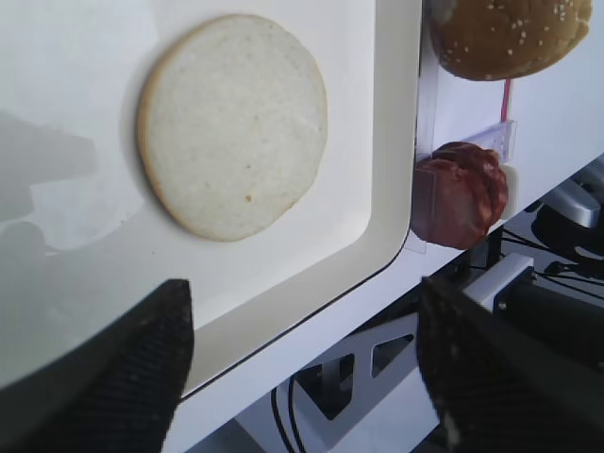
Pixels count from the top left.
Tell me whether the tray at 89,241 is left or right of the end effector. Left
Teleop check — nudging the hand 10 centimetres forward, would it still be short of the tray at 89,241? Yes or no? No
